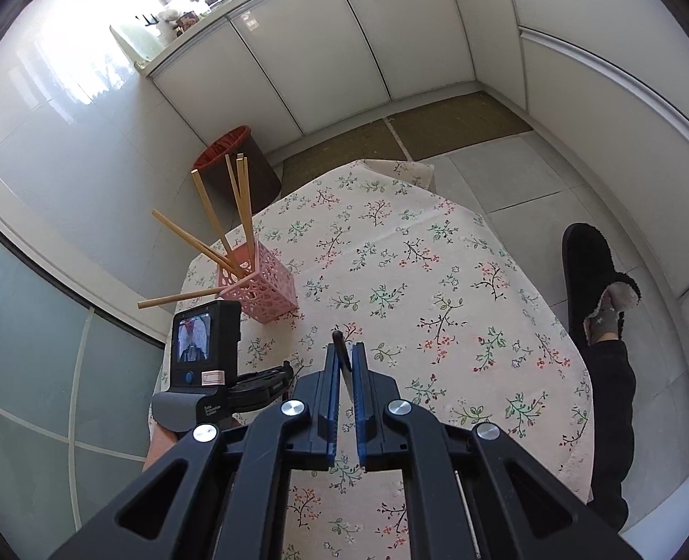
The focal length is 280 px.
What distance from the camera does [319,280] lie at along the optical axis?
41.6 centimetres

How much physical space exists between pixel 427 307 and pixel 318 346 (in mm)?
145

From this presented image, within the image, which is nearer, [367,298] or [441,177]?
[367,298]

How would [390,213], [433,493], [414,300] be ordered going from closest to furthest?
[433,493]
[414,300]
[390,213]

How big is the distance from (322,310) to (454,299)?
176 millimetres

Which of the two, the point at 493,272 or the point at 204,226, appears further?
the point at 204,226

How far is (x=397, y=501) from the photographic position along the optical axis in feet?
0.731

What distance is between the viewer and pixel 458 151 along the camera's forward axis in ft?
2.668

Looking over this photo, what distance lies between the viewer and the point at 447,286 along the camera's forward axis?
12.93 inches

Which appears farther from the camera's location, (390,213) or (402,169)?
(402,169)

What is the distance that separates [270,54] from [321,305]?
3.170ft

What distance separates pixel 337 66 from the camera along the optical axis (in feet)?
2.761

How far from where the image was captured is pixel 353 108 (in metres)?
1.010

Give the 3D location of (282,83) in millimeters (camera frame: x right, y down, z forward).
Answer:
(-239, -752, 874)

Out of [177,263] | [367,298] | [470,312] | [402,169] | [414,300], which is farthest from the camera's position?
[177,263]

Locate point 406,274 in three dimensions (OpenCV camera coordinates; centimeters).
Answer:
(8.0, -0.7, 36.0)

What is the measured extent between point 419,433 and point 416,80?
48.33 inches

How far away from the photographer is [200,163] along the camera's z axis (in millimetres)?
927

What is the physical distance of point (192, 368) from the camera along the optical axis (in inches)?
8.29

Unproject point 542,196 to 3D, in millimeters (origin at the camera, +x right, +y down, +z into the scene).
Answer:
(540, -230, 607)

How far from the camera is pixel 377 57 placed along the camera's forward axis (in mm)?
819

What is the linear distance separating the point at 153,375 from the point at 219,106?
3.280 ft

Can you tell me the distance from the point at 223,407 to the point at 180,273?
71.7 cm
